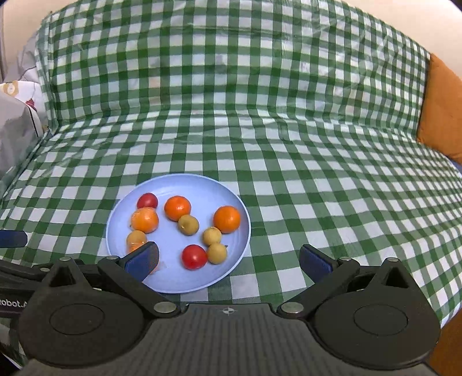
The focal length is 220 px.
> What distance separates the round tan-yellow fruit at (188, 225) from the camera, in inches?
11.2
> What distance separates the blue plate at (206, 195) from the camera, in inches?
13.7
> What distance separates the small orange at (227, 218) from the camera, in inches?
11.3
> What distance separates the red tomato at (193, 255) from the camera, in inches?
9.9
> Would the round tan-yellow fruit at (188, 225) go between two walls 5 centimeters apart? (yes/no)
Yes
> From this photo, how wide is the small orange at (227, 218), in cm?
3.7
